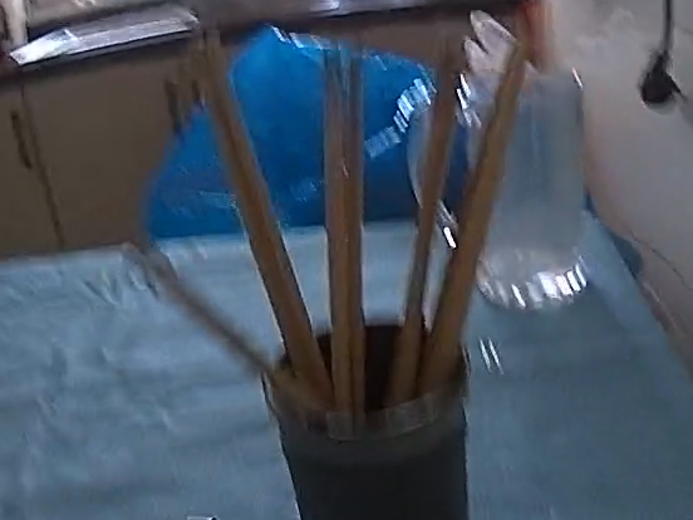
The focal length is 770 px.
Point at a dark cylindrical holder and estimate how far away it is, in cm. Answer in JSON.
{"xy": [383, 498], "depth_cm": 28.3}
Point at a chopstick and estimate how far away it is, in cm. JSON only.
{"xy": [446, 338], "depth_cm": 30.3}
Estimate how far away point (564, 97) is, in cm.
46.7
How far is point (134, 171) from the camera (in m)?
1.517
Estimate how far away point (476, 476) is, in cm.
38.7
